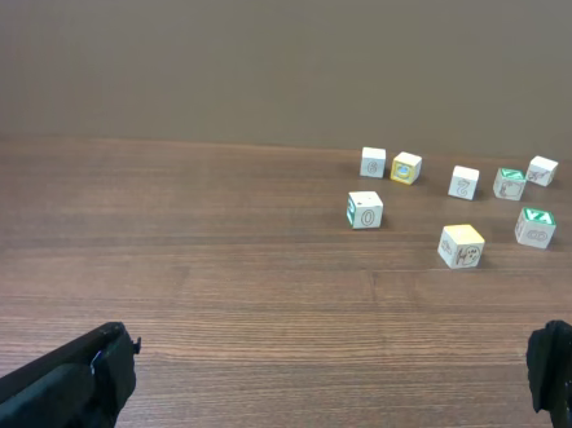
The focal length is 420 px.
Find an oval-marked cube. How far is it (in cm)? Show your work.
Position in the image: (461, 246)
Endpoints: (439, 246), (483, 246)
Size in pixels = 483 - 439 = 44 px
True size ≈ 4.1 cm
Distance from the camera = focal length × true size / size in pixels = 420 × 4.1 / 44 = 39.1 cm
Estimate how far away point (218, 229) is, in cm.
42.6
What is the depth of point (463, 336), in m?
0.33
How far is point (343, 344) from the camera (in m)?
0.31
